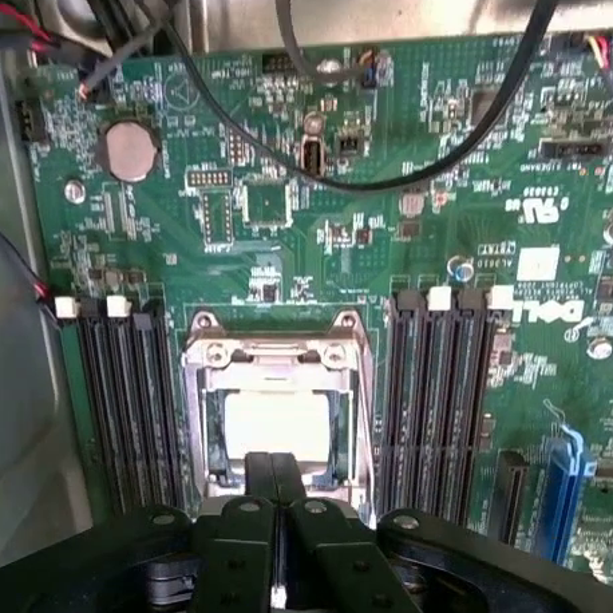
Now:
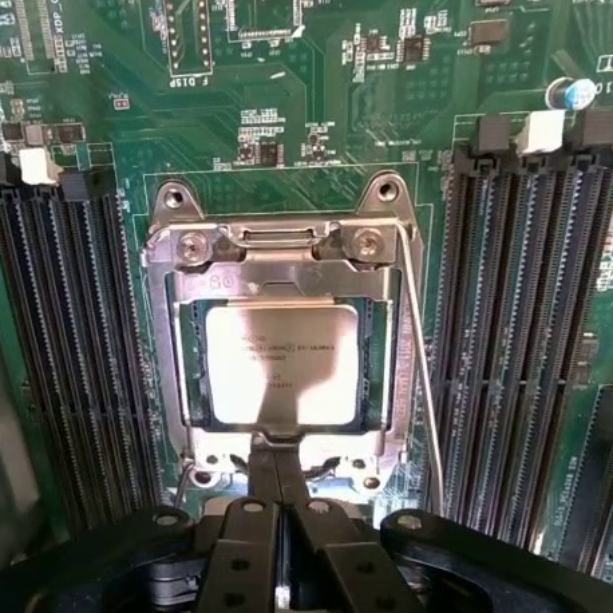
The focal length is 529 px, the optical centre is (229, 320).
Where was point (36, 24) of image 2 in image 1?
[117, 211]
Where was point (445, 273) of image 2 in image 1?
[387, 374]
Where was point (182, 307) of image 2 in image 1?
[208, 393]
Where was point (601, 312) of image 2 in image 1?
[495, 401]
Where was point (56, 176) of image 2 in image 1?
[129, 310]
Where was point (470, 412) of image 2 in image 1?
[409, 468]
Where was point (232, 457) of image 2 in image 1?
hidden
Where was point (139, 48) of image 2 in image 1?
[185, 228]
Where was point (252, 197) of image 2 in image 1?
[258, 322]
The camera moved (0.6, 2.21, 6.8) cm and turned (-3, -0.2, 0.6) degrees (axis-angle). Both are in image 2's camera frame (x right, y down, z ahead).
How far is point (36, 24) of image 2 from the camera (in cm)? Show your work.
Same point in image 1: (117, 211)
Lens distortion: small
With the camera's turn undone = (117, 211) rotated by (3, 0.2, -0.6) degrees = (116, 183)
Disparity in y = 183 - 24 = 159 px
Pixels from centre = 183 - 320 = -137 px
Depth = (focal length × move down - pixels from centre × move ahead) / disparity = (529 × 2.21 - (-137) × 6.8) / 159 = (1169.09 - (-931.6)) / 159 = 2100.69 / 159 = 13.2 cm
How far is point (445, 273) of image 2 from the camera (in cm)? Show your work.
Same point in image 1: (387, 374)
Lens distortion: small
With the camera's turn undone = (387, 374) rotated by (3, 0.2, -0.6) degrees = (389, 345)
Disparity in y = 345 - 273 = 72 px
Pixels from centre = 345 - 320 = 25 px
Depth = (focal length × move down - pixels from centre × move ahead) / disparity = (529 × 2.21 - 25 × 6.8) / 72 = (1169.09 - 170) / 72 = 999.09 / 72 = 13.9 cm
